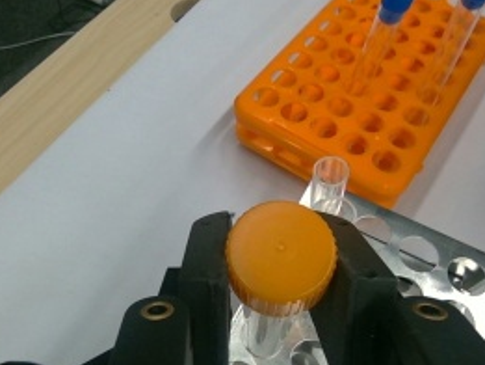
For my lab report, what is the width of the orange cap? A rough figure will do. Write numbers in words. Two centimetres.
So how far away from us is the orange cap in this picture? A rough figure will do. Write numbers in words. Eight centimetres.
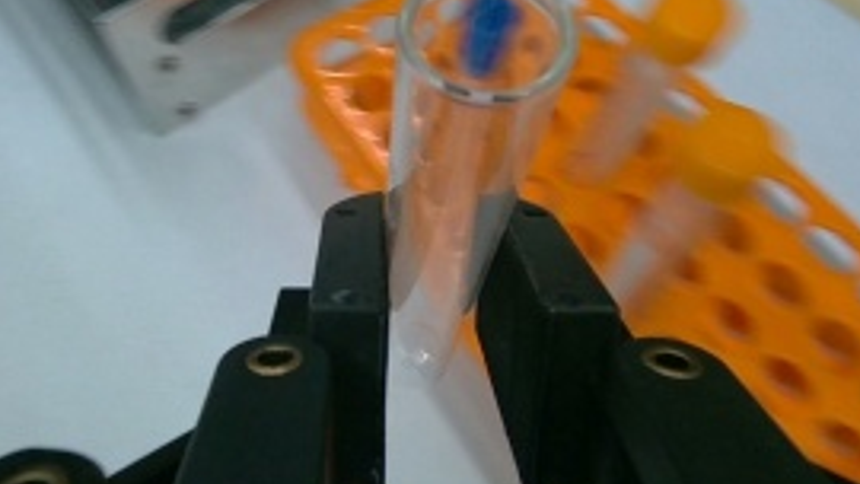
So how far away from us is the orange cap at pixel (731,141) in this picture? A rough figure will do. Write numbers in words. Fourteen centimetres.
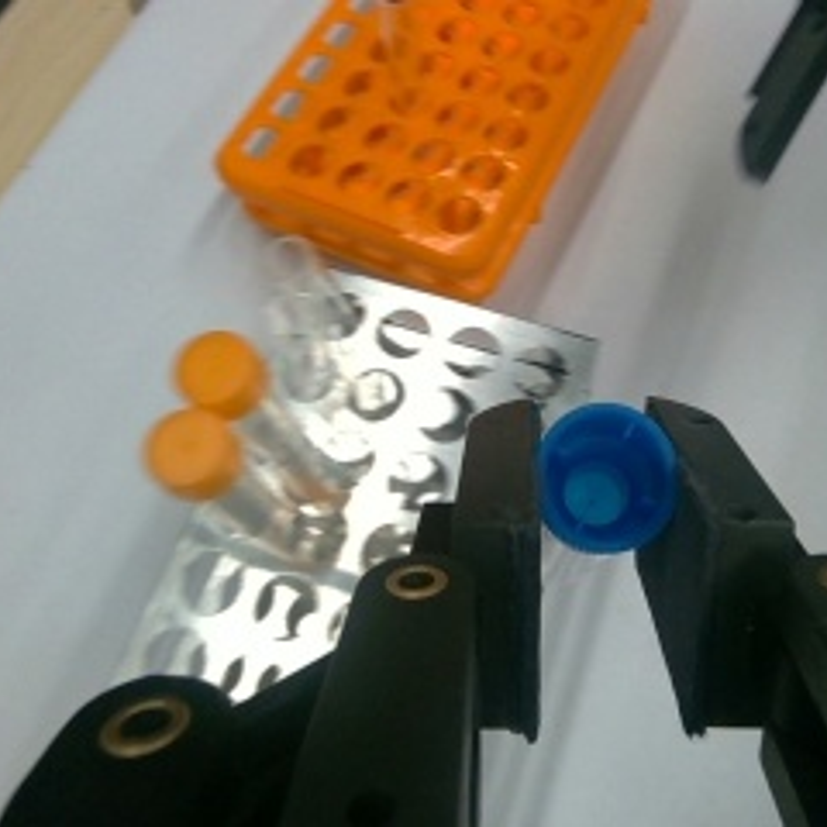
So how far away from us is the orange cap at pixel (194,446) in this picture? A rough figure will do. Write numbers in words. Eighteen centimetres.
